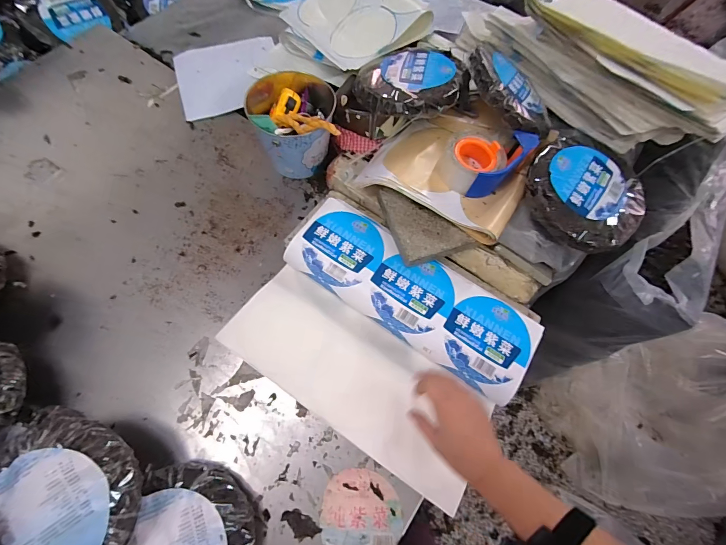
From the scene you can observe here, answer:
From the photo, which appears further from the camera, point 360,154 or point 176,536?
point 360,154

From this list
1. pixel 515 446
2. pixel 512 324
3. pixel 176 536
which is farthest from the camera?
pixel 515 446

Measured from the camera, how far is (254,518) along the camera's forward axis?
0.470m

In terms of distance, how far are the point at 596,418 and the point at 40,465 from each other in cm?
135.6

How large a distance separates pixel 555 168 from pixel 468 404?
400mm

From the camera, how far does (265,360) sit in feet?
1.799

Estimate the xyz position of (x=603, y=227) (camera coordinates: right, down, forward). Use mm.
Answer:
(376, -70, 533)

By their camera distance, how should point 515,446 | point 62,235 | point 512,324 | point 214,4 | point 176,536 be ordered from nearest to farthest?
point 176,536 → point 512,324 → point 62,235 → point 214,4 → point 515,446

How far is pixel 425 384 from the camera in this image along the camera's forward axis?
46.0cm

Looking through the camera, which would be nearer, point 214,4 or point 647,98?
point 647,98

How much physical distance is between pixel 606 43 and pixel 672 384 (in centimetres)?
110.1

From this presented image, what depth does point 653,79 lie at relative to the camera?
56.5 centimetres

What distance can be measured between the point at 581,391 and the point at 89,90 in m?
1.611

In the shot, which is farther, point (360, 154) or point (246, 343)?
point (360, 154)

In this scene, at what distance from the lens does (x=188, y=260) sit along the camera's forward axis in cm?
62.0

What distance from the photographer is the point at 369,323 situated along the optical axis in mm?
589

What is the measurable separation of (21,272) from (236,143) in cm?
45.3

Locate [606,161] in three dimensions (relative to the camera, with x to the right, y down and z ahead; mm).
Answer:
(406, -184, 568)

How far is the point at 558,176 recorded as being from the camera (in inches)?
21.55

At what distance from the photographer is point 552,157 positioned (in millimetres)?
560

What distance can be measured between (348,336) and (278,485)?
238 millimetres

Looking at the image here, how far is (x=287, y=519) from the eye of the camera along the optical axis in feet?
1.571

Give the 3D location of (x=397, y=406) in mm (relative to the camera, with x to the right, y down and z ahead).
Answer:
(55, 212, 538)
